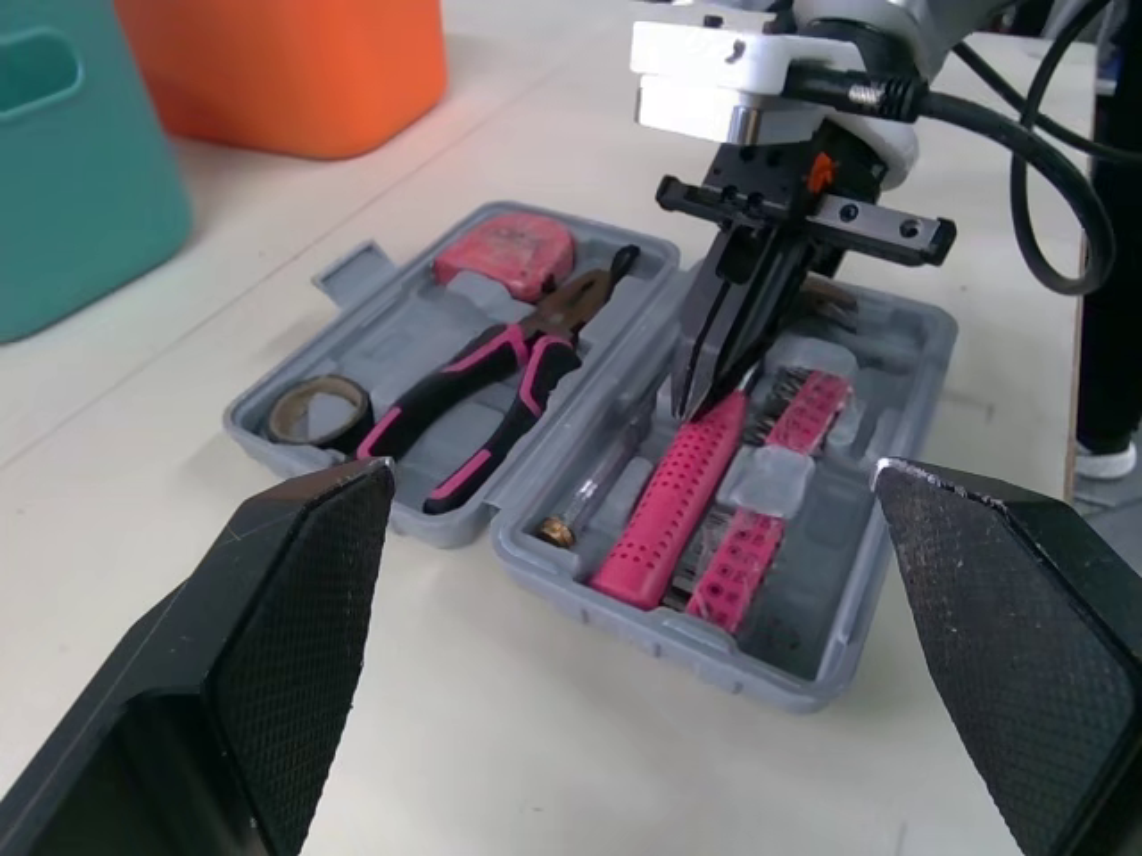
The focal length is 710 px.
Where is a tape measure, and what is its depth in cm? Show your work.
Position in the image: (509, 248)
Endpoints: (454, 241), (573, 266)
Span in the image = sqrt((573 - 454)**2 + (266 - 241)**2) = 122 px
Physical span ~ 6.3 cm
Depth = focal length * physical span / span in the image = 710 * 6.3 / 122 = 36.7 cm
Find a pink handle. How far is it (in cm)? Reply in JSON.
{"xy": [670, 500], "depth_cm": 24.1}
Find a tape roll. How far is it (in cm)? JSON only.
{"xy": [318, 412], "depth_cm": 29.4}
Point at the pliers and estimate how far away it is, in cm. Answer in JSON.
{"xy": [525, 403], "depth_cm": 28.0}
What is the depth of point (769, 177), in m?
0.223
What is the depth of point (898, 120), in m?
0.169
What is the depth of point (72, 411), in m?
0.322
